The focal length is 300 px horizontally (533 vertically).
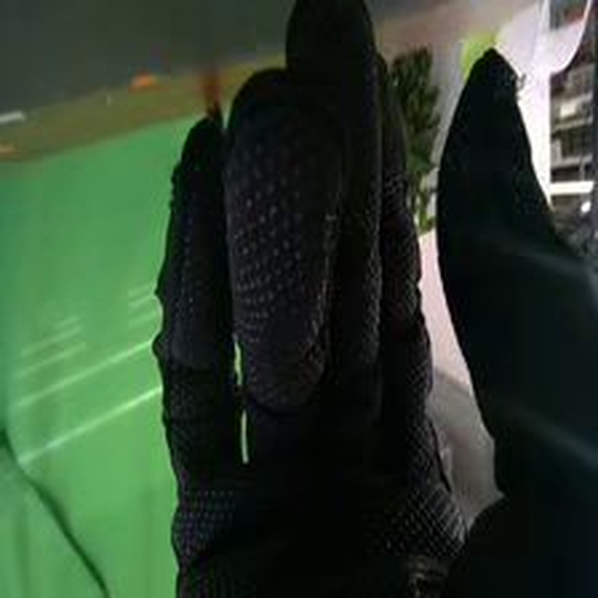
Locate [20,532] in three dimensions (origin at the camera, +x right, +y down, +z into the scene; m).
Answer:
(-1.019, 0.479, 1.085)

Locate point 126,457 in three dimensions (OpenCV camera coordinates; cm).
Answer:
(-69.8, 36.0, 119.3)

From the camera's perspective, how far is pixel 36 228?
0.98 m

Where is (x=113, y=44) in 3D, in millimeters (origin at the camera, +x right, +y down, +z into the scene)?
(-119, -90, 189)

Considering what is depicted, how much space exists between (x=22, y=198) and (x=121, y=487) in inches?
26.56

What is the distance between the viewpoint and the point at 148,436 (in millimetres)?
1211

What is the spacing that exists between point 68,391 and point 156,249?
0.42 m

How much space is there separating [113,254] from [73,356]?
0.25 m

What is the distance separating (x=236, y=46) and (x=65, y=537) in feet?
4.59

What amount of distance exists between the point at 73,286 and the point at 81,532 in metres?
0.56

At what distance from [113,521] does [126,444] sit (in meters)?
0.20

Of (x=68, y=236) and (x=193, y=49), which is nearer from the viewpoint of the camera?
(x=193, y=49)

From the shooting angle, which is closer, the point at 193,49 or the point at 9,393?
the point at 193,49

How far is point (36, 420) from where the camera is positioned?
3.483 feet

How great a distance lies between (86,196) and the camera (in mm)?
1028

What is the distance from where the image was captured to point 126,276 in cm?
111.1

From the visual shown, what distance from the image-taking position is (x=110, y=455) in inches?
46.12

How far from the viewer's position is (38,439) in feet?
3.52

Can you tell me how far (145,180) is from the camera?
1.09 m

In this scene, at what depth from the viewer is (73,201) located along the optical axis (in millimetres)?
1014

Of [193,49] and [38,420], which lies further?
[38,420]
